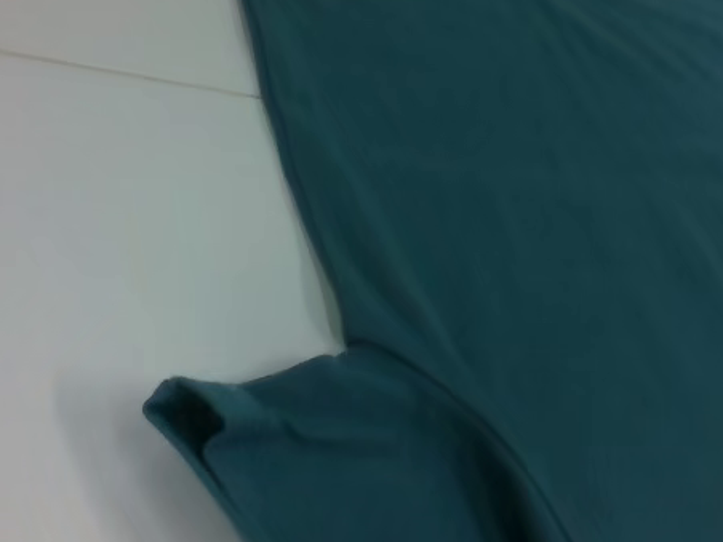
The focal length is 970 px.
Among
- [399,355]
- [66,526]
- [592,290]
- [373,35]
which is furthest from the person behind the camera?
[373,35]

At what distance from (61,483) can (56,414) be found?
0.062 feet

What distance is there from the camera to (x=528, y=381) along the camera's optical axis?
30.4 centimetres

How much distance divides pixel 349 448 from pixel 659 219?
0.681 ft

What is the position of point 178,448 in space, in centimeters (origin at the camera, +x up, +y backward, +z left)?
(-4.3, -23.3, 4.4)

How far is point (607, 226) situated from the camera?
15.24 inches

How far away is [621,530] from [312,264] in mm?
118

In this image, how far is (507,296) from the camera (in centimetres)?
33.0

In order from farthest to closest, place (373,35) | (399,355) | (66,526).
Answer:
(373,35) > (399,355) > (66,526)

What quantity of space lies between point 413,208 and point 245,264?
7.6 cm

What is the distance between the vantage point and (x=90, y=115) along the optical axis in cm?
31.7

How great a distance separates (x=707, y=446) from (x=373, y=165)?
14.6 cm

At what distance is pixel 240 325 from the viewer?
0.28m

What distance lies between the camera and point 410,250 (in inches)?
12.88

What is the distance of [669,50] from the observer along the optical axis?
0.54 metres

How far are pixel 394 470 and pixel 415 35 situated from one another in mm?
241

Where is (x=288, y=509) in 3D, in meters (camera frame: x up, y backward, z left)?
(-0.058, -0.236, 0.018)

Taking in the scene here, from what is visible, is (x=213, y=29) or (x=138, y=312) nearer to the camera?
(x=138, y=312)

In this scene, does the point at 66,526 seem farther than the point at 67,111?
No

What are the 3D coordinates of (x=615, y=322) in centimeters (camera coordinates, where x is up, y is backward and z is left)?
(-1.8, -34.3, -8.7)

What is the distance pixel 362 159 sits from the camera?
35.5cm

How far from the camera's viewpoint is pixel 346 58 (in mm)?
401

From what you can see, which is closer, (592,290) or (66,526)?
(66,526)
